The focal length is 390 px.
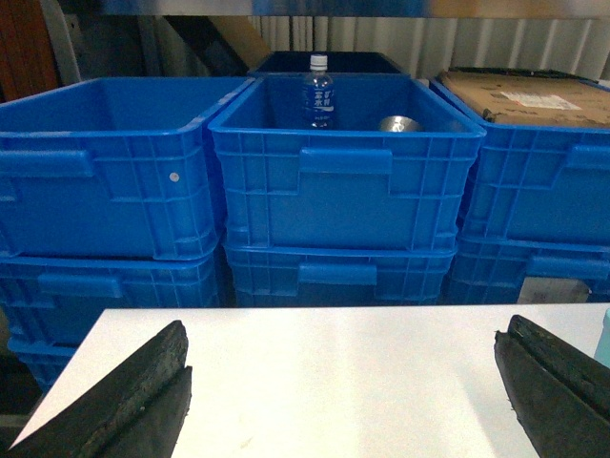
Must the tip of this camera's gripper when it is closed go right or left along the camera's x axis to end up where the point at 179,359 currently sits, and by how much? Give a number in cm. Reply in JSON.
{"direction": "left", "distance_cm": 4.2}

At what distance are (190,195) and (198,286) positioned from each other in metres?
0.124

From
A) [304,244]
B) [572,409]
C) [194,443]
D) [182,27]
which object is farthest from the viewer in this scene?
[182,27]

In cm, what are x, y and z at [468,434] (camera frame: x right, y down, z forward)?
(13.7, 17.4, 34.0)

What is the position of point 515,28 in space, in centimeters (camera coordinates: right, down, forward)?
(89.6, -93.6, 170.5)

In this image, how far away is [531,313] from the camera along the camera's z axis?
1.562 ft

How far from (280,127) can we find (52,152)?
486 millimetres

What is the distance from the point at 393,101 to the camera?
0.791 m

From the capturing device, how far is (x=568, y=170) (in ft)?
1.545

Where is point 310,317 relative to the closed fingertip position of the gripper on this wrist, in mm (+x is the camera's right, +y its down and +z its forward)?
(-13, 73, 367)

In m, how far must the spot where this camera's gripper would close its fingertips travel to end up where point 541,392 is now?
0.046

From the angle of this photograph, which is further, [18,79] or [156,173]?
[18,79]

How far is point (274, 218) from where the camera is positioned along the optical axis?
48.2 cm

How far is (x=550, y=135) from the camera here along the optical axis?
451 mm

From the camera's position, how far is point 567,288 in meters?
0.559

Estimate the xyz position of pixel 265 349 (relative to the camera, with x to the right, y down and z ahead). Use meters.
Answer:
(-0.053, 0.123, 0.424)

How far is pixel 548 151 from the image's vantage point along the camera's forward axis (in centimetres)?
46.0

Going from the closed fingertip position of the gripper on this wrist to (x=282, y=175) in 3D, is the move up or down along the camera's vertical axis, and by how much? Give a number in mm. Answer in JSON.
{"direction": "up", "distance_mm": 96}

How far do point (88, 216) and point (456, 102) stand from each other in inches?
20.62

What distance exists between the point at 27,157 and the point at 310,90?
0.461 metres

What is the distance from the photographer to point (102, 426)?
6.6cm

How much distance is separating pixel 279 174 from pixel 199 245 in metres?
0.128

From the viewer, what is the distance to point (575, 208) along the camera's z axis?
0.498 m

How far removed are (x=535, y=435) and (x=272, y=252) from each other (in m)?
0.421

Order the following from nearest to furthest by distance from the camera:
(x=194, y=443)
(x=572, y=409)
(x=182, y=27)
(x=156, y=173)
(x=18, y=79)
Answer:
(x=572, y=409) → (x=194, y=443) → (x=156, y=173) → (x=18, y=79) → (x=182, y=27)

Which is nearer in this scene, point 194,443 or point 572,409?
point 572,409

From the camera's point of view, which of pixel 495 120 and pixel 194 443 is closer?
pixel 194 443
